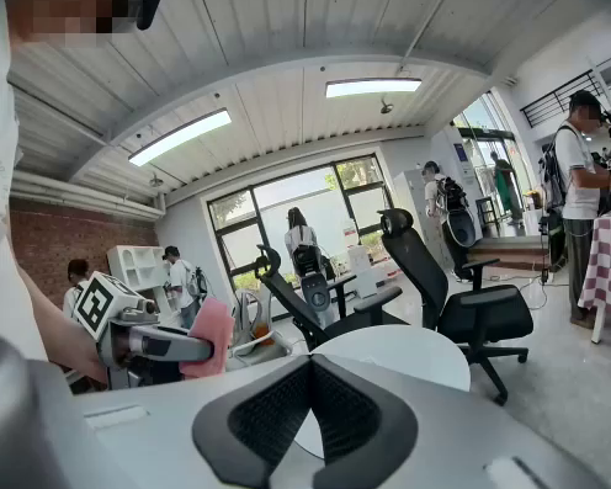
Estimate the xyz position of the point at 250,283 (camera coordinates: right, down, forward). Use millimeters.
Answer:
(-1112, 783, 3614)

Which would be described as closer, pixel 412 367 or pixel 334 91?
pixel 412 367

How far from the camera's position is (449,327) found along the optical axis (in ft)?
2.411

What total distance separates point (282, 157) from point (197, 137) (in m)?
1.536

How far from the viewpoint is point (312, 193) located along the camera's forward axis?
3.730 metres

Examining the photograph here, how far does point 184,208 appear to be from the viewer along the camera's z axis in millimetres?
3371

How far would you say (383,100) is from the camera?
8.150 feet

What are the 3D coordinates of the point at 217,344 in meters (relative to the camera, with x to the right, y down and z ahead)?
(-0.107, 0.117, 0.192)

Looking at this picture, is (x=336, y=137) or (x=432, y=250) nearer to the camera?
(x=432, y=250)

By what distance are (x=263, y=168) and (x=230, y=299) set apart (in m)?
2.576

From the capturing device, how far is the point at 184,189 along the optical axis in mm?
3284

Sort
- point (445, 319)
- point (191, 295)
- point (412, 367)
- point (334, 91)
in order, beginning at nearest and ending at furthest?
point (412, 367) < point (445, 319) < point (334, 91) < point (191, 295)

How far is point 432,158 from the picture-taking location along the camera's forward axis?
3.482 metres

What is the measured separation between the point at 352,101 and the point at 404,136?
67.80 inches

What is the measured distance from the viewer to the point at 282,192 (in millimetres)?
3736

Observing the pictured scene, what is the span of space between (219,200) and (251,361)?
3459mm

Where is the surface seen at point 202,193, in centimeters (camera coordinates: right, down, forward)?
(-201.6, -102.1, 339.6)

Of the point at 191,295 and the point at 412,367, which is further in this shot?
the point at 191,295

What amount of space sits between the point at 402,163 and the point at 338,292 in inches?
135.99

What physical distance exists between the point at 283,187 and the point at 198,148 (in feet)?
5.723

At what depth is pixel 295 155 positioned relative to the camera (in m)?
3.344

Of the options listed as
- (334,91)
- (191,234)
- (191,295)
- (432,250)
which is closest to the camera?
(334,91)

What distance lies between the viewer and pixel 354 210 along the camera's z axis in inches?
146.29
